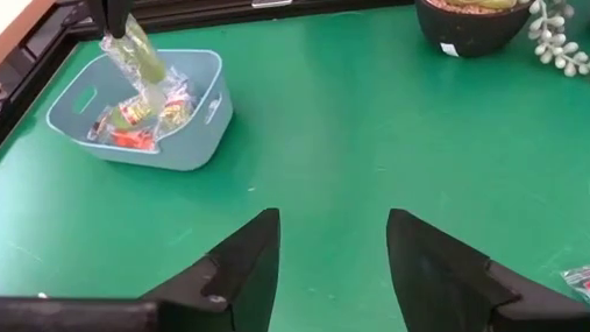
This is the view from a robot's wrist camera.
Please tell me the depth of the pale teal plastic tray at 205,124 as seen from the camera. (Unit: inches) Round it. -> 12
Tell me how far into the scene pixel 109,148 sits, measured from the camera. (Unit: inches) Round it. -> 13
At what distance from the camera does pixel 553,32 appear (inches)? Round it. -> 12
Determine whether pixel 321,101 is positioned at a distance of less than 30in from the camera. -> Yep.
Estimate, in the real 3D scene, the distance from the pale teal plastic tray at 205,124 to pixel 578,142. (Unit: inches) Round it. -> 11
